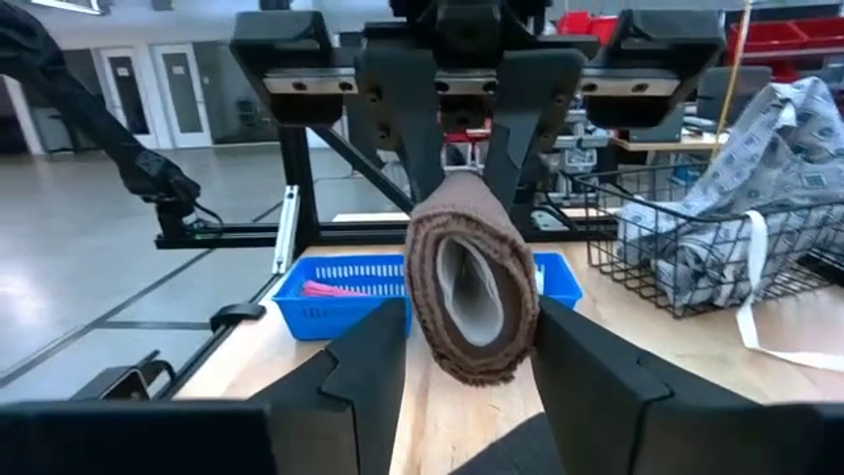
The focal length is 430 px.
Compute the depth of the brown roll at <470, 257> in camera coordinates.
(A) 9.3 centimeters
(B) 19.4 centimeters
(C) 6.4 centimeters
(D) 13.4 centimeters
Answer: (A) 9.3 centimeters
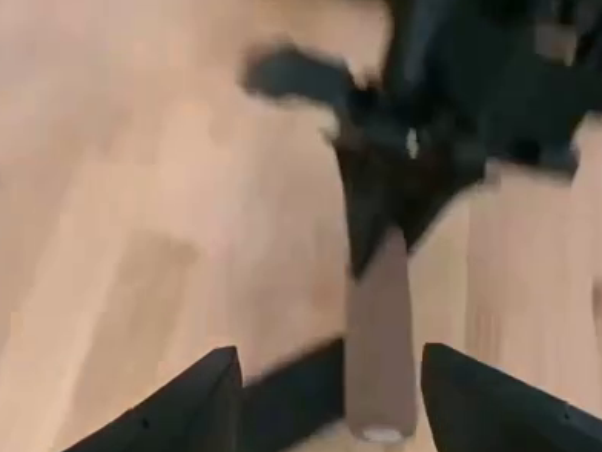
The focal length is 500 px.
Compute the depth of the brown roll at <381, 382> in camera coordinates.
(A) 11.1 centimeters
(B) 23.7 centimeters
Answer: (B) 23.7 centimeters
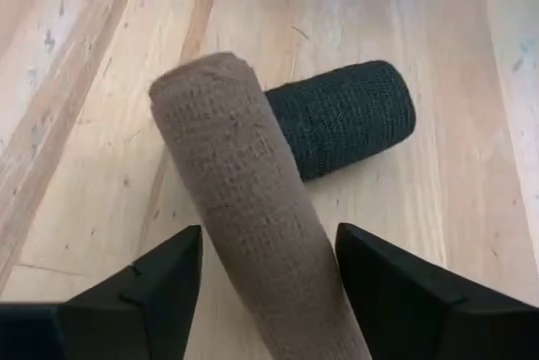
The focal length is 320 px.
Compute the depth of the brown roll at <217, 123> in camera coordinates.
(A) 18.7 centimeters
(B) 12.4 centimeters
(C) 28.3 centimeters
(D) 8.2 centimeters
Answer: (D) 8.2 centimeters
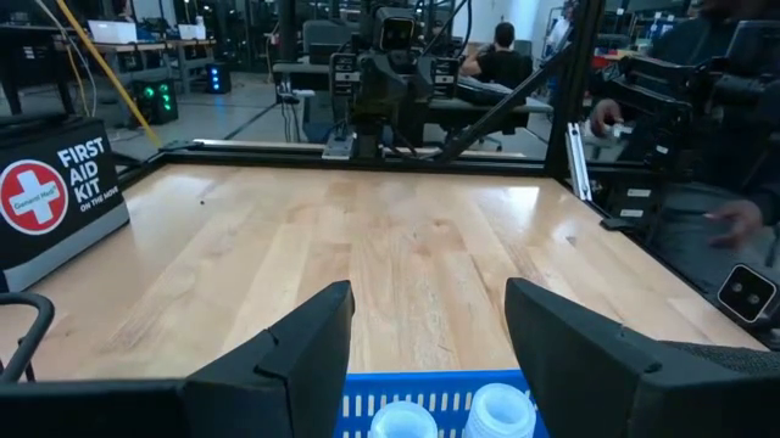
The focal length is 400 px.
Compute the depth of the blue plastic basket at <440, 391> in camera coordinates.
(A) 69.5 centimeters
(B) 22.2 centimeters
(C) 12.5 centimeters
(D) 39.3 centimeters
Answer: (B) 22.2 centimeters
